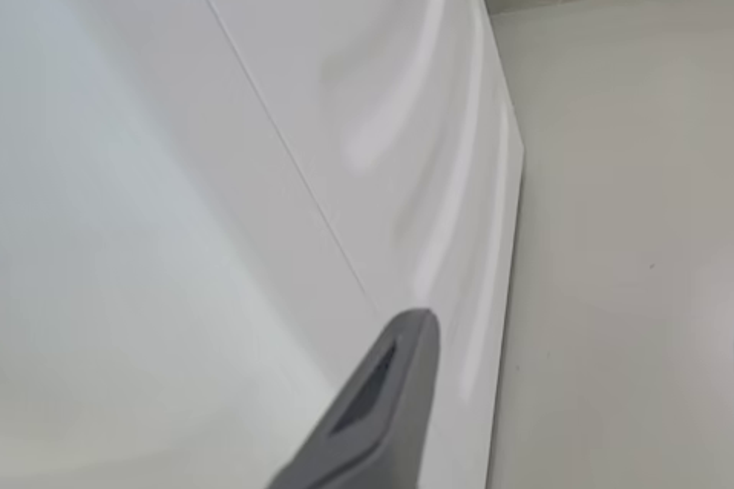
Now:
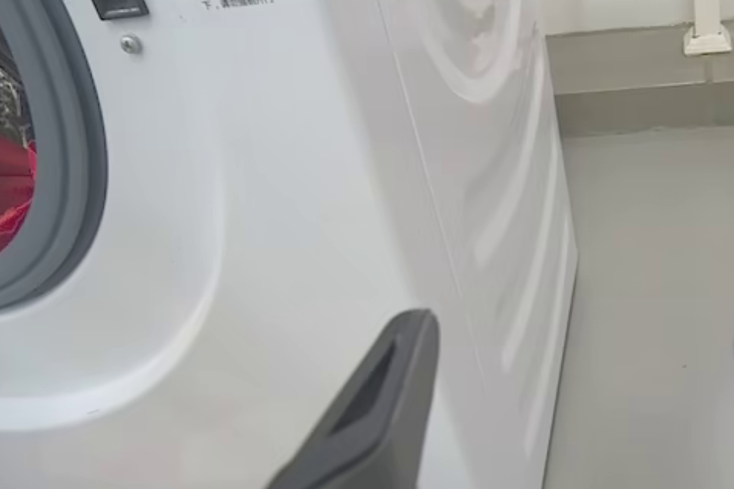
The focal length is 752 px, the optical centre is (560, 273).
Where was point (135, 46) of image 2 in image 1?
out of view
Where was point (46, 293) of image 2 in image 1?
out of view
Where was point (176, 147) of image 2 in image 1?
out of view
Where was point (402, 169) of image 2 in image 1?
[178, 41]
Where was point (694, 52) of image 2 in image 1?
out of view
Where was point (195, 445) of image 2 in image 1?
[19, 439]
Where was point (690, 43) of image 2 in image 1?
out of view
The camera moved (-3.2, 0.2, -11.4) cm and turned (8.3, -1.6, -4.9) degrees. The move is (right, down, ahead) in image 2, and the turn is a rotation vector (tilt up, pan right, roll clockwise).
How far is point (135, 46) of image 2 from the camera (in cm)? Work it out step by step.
Same point in image 1: out of view, so can't triangulate
Depth: about 32.8 cm
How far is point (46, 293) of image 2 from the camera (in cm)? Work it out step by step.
Same point in image 1: out of view, so can't triangulate
Depth: about 43.3 cm
